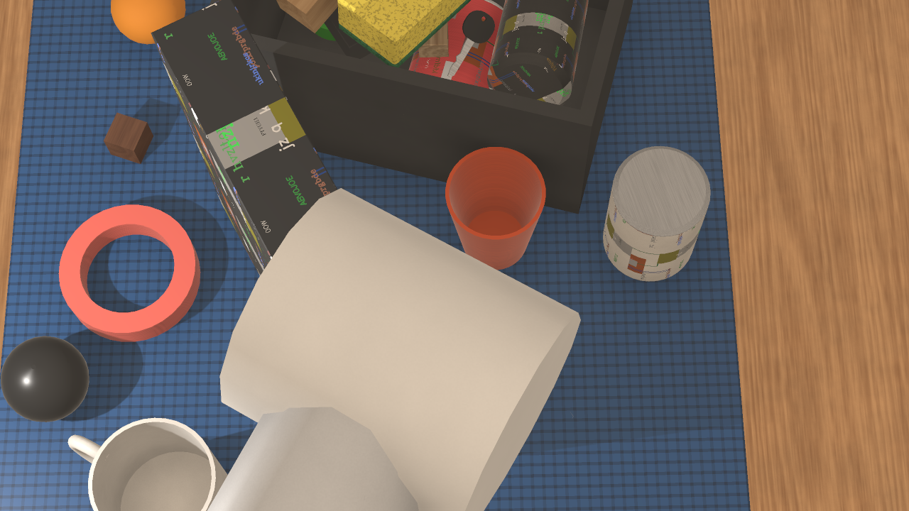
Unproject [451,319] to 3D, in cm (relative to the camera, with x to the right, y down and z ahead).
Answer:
(-0.1, 2.4, 59.8)

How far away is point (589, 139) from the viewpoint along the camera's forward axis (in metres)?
1.159

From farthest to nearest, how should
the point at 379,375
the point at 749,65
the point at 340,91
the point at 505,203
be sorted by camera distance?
the point at 749,65 > the point at 505,203 > the point at 340,91 > the point at 379,375

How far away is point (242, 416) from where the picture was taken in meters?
1.242

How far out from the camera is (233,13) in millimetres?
1032

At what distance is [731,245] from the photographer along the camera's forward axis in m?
2.133

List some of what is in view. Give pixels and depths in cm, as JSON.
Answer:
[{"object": "cube", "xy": [128, 138], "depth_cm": 129.8}, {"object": "key", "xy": [473, 35], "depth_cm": 125.2}]

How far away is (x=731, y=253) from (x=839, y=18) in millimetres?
399

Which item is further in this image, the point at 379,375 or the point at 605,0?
the point at 605,0

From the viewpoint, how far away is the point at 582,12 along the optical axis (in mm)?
1262

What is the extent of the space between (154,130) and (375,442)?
0.782 m

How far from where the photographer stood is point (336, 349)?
59.9 cm

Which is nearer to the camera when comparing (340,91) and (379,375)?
(379,375)

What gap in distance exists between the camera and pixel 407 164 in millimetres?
1295

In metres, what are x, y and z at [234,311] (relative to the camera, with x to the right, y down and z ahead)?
(-0.178, 0.045, 1.273)

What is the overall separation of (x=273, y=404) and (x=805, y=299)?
1.583 metres

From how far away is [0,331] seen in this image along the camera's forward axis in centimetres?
210.8

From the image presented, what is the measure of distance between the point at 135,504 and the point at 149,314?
15.0 cm
